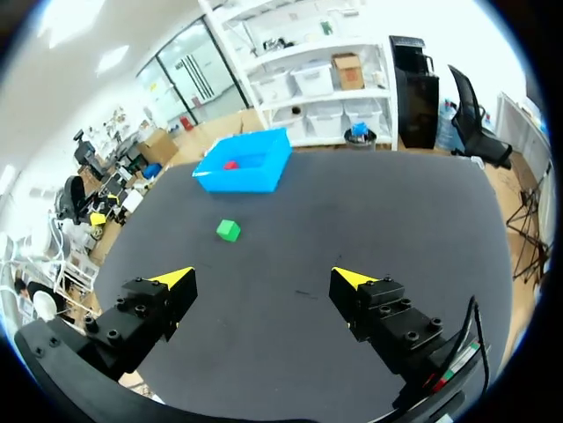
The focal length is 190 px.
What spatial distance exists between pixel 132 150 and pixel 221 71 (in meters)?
2.408

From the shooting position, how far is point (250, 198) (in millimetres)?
424

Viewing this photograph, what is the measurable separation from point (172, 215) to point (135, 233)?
205mm

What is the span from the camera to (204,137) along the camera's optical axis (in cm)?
299.6

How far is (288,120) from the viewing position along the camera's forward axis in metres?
1.455

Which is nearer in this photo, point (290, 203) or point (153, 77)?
point (290, 203)

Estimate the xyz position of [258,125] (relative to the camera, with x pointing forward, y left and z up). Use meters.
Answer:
(2.465, 0.186, 1.140)

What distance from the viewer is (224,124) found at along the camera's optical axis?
3.060 meters

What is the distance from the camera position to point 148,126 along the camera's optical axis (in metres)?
3.257

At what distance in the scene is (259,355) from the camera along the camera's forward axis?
0.202 metres

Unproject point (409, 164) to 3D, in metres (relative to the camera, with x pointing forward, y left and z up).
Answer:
(0.314, -0.298, 0.090)

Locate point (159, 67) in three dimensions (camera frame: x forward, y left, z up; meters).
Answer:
(2.698, 2.483, 3.085)

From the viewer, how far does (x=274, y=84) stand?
120.2cm

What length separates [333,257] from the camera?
26.5cm

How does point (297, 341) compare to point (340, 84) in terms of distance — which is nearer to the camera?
point (297, 341)

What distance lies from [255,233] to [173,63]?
4331 millimetres

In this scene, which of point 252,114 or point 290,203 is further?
point 252,114

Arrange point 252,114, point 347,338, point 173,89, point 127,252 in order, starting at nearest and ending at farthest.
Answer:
1. point 347,338
2. point 127,252
3. point 252,114
4. point 173,89

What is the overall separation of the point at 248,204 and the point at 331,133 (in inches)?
51.48

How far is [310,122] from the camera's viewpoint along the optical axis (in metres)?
1.544

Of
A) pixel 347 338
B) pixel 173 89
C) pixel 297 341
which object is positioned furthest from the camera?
pixel 173 89

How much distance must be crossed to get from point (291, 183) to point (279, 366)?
1.146 ft

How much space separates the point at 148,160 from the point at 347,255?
400.5cm
